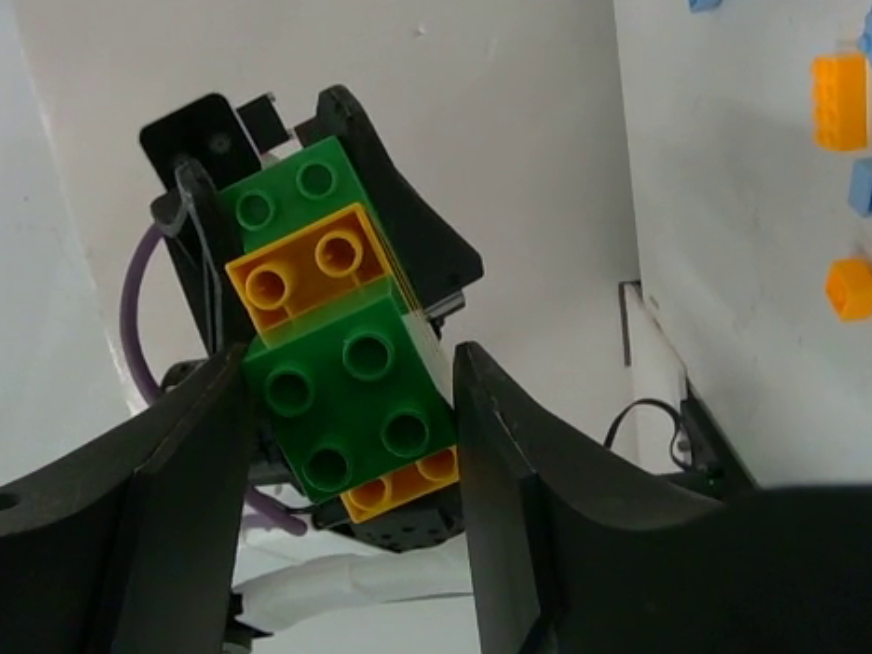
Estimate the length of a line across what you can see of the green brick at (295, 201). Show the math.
Real span ≈ 2.9 cm
Opposite edges: (238, 227), (356, 175)
Apparent span = √((356 − 238)² + (227 − 175)²) = 129 px
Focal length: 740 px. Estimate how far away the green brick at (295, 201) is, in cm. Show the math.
Distance from the camera = focal length × real span / apparent span = 740 × 2.9 / 129 = 16.6 cm
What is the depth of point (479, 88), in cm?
69.0
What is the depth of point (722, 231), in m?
0.41
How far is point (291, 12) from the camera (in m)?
0.68
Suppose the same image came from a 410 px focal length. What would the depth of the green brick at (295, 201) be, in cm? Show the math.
Distance from the camera = focal length × real span / apparent span = 410 × 2.9 / 129 = 9.2 cm
